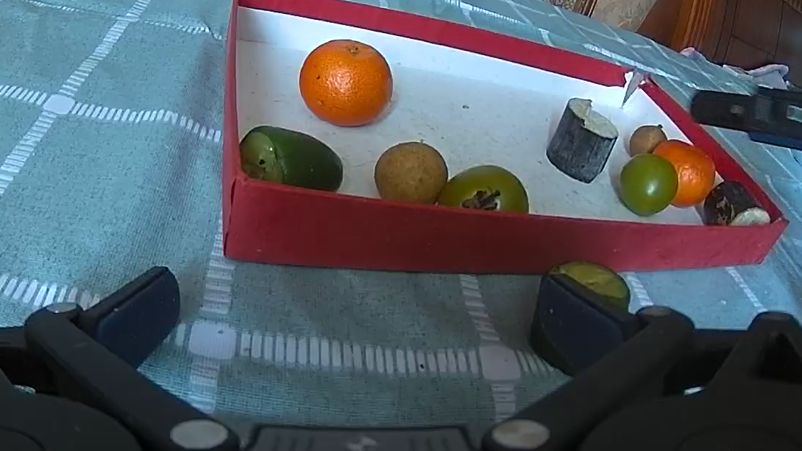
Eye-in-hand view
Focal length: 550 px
- Identify whichever of the green tomato located at (647,178) and the carved wooden headboard located at (736,2) lies farther from the camera. Use a full sentence.
- Of the green tomato located at (647,178) and the carved wooden headboard located at (736,2), the more remote from the camera is the carved wooden headboard.
- Before I pick it up, is the orange located at (344,82) wider than 2 cm?
- yes
- Distance from the green tomato located at (647,178) to the orange located at (344,82)? I need it in centimeters. Use a full sentence.
- The Euclidean distance from the orange located at (344,82) to the green tomato located at (647,178) measures 16.8 cm.
